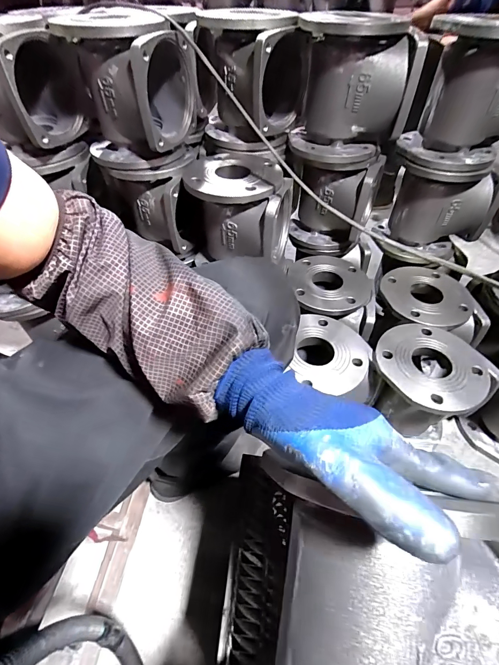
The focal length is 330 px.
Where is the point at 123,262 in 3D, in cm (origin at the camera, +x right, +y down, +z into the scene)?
(-9.7, -5.4, 25.8)

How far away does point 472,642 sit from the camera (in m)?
0.206

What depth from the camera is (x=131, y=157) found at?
2.006ft

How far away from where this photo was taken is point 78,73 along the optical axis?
61.6 cm

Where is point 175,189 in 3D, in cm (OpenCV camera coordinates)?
(-13.6, -26.3, 61.6)

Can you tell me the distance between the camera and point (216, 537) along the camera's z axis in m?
0.572

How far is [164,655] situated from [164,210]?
707mm

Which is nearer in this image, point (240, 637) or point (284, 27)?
point (240, 637)

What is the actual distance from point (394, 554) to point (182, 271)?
23.8 cm

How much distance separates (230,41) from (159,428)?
632 mm

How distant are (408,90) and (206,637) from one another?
907 mm

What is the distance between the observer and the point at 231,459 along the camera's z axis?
0.594 metres

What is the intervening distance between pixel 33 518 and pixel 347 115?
0.730 metres

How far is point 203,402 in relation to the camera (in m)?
0.231

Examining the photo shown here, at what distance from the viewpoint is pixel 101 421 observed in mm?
293

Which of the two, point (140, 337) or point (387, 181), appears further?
point (387, 181)

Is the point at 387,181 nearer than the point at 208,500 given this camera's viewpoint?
No

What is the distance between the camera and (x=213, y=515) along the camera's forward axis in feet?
1.950

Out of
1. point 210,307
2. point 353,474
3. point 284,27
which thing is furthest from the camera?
point 284,27

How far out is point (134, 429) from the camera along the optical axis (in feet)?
0.975

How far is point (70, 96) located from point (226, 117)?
0.992 ft

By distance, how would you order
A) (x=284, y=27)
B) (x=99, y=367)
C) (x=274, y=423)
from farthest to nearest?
(x=284, y=27) > (x=99, y=367) > (x=274, y=423)

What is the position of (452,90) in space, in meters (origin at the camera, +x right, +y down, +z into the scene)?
(0.331, -0.394, 0.545)
